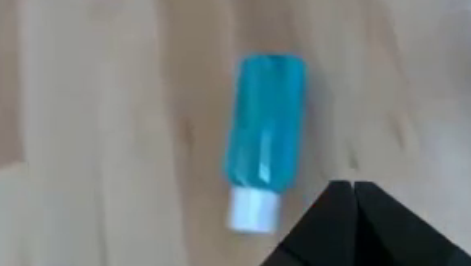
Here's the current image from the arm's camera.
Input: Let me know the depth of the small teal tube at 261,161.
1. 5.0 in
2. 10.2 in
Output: 2
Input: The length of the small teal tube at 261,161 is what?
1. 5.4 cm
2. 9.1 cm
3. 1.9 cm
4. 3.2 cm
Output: 2
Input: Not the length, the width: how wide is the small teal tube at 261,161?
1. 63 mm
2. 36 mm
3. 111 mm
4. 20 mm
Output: 2
